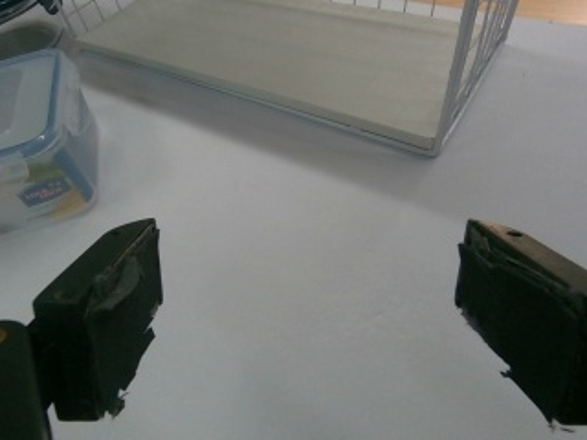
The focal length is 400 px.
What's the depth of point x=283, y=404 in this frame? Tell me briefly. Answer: Estimated at 18.5 centimeters.
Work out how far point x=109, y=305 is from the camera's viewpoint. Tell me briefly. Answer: I'd estimate 7.1 centimeters.
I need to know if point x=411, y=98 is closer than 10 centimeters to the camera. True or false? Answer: False.
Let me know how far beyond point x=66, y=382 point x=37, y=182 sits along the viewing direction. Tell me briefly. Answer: 16.8 centimeters.
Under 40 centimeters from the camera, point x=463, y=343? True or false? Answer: True.
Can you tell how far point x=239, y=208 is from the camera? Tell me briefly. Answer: It's 26.3 centimeters away.
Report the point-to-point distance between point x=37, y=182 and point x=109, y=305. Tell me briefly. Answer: It comes to 20.8 centimeters.
